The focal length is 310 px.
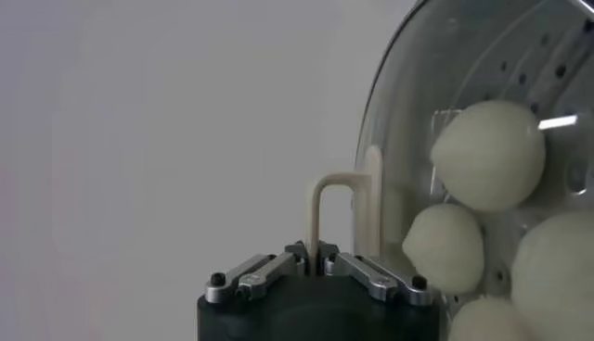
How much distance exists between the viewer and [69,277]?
50.3 centimetres

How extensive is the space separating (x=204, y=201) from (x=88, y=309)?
0.858ft

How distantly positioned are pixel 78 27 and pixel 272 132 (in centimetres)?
37.7

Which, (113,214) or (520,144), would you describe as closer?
(520,144)

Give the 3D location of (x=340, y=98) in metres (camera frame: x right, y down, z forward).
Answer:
(0.071, -0.125, 0.520)

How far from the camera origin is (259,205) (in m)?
0.521

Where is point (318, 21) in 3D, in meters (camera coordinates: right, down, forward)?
(0.035, -0.256, 0.519)

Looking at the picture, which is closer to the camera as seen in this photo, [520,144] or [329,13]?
[520,144]

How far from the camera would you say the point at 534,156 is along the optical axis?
0.611 ft

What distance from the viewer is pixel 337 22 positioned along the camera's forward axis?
1.704 ft

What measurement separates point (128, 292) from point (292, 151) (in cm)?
36.3

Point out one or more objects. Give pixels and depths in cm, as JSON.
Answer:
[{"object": "steamed baozi", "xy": [489, 154], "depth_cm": 19.3}]

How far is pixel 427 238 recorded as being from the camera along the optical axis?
256 millimetres

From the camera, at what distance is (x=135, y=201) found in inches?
20.21

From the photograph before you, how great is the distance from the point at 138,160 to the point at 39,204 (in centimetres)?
18.0

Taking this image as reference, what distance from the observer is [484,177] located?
19.9 cm

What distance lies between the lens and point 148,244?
0.512 m

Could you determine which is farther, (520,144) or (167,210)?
(167,210)
